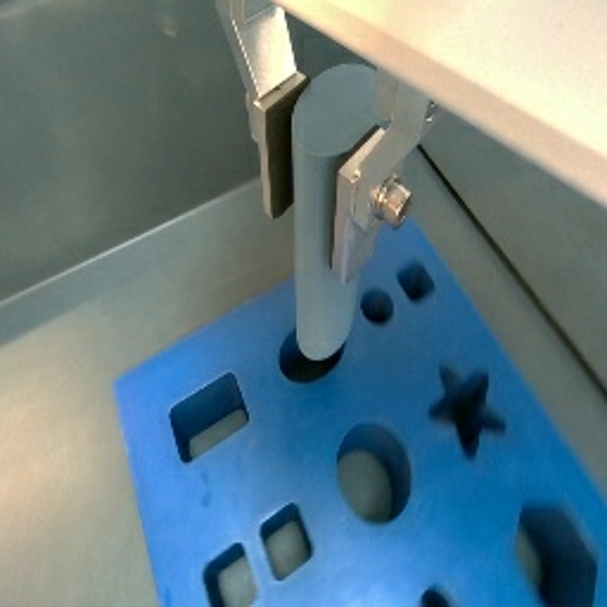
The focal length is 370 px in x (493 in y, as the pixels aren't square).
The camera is 26 centimetres above the tabletop.
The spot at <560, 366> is 0 centimetres above the tabletop.
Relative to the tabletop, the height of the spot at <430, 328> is 5 centimetres.
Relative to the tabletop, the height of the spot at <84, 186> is 5 centimetres.
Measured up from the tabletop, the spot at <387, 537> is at 5 centimetres.
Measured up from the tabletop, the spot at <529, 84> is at 23 centimetres.
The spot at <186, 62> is 9 centimetres above the tabletop.
